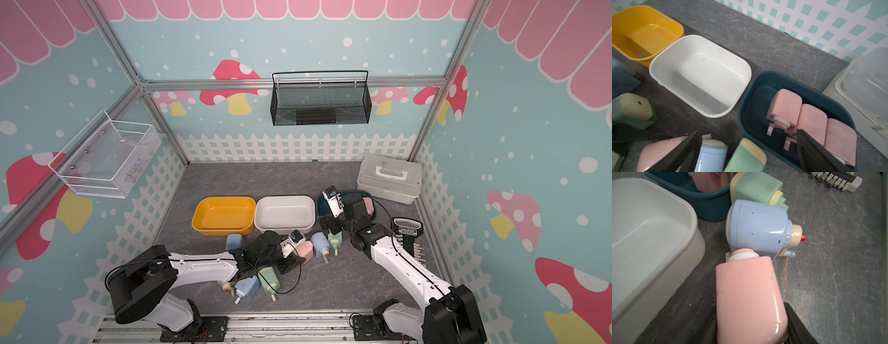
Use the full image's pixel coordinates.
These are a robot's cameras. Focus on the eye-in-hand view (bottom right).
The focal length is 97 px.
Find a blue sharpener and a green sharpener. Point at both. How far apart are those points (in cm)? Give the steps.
Blue sharpener: pixel (758, 226), depth ≈ 9.2 cm
Green sharpener: pixel (758, 188), depth ≈ 12.5 cm
Gap in the image plane ≈ 5.7 cm
Depth gap = 12.5 - 9.2 = 3.3 cm
Straight-line distance = sqrt(gap in the image plane^2 + depth gap^2) = sqrt(5.7^2 + 3.3^2) = 6.6 cm
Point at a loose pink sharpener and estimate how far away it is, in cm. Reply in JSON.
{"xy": [749, 291], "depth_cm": 6.6}
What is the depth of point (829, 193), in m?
0.255
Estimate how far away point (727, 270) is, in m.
0.073
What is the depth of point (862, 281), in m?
0.165
